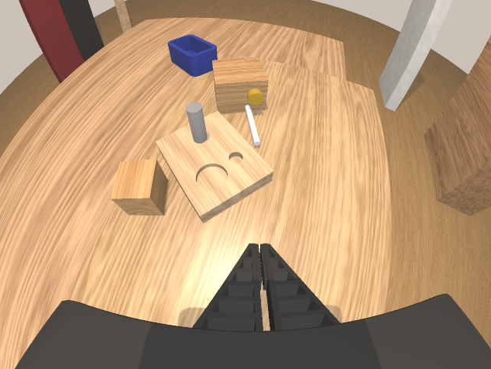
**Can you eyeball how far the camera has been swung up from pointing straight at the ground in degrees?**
around 29 degrees

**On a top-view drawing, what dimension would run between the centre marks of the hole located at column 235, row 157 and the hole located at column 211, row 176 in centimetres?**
around 3.3 cm

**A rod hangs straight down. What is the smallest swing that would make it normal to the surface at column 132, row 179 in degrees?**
around 0 degrees

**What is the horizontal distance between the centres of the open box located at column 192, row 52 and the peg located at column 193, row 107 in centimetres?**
around 21.4 cm

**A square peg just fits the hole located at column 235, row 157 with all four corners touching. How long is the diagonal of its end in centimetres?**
around 1.5 cm

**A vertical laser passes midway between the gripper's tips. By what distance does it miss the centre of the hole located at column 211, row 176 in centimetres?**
around 9.2 cm

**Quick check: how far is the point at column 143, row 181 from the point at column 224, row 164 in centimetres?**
around 8.1 cm

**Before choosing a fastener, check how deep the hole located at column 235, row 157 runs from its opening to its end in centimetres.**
around 0.8 cm

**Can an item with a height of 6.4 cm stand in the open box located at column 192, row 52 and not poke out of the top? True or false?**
false

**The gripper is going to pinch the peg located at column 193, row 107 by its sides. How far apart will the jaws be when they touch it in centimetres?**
around 1.6 cm

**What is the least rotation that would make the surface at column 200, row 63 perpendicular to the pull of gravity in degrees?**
around 90 degrees

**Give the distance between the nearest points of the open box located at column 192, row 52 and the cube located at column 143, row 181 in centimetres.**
around 20.2 cm

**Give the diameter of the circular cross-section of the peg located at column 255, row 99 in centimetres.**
around 1.9 cm

